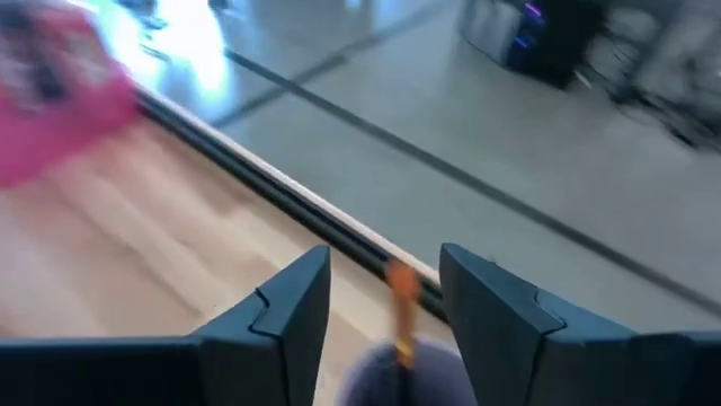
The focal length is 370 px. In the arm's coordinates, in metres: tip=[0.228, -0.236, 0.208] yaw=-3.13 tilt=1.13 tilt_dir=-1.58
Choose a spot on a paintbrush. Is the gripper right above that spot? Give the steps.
Paintbrush: pixel (401, 276)
Going straight down, the gripper lands at: (372, 367)
Error right in the image ~ 0.011 m
Error up in the image ~ 0.026 m
Image right, in the arm's axes = (cos(yaw), sin(yaw)) = (cos(-3.13), sin(-3.13)) = (-1.000, -0.012)
Image up, in the arm's axes = (-sin(yaw), cos(yaw)) = (0.012, -1.000)
Move = error right * image right + error up * image up = 0.011 * (-1.000, -0.012) + 0.026 * (0.012, -1.000) = (-0.011, -0.026) m
Target = tip + move = (0.228, -0.236) + (-0.011, -0.026) = (0.217, -0.262) m
Length of the move = sqrt((-0.011)**2 + (-0.026)**2) = 0.028 m
Lined up (within 0.02 m)? 0.028 >= 0.02, so no
